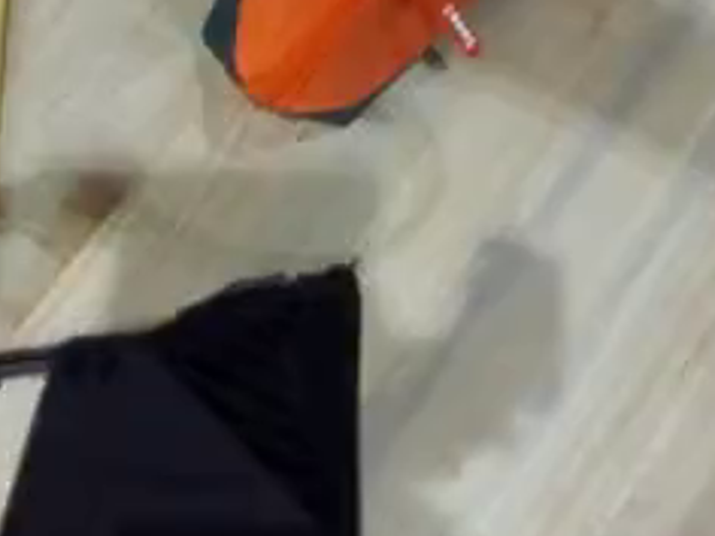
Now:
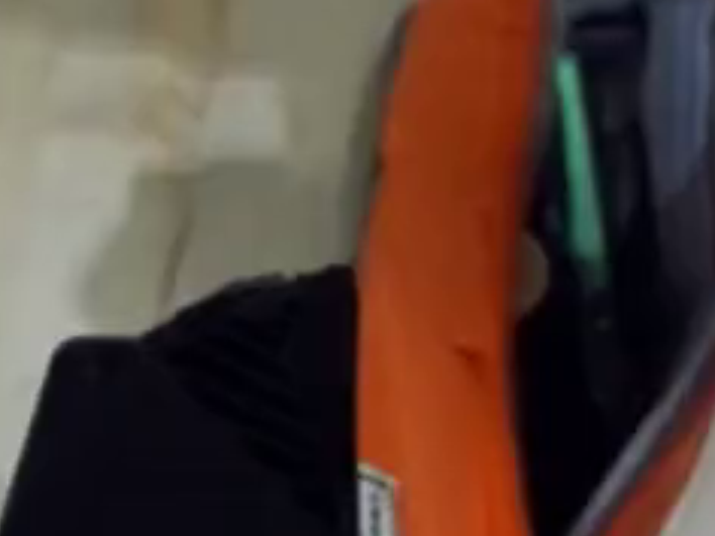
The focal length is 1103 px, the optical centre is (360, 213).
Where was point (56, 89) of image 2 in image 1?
out of view
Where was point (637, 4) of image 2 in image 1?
out of view
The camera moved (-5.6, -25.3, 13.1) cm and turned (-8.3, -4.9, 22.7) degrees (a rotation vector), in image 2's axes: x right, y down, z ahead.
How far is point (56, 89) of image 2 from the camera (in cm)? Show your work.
Match in image 1: out of view, so can't triangulate
Depth ≈ 33.1 cm
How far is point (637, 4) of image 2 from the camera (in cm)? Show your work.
Match in image 1: out of view, so can't triangulate
Depth ≈ 30.9 cm
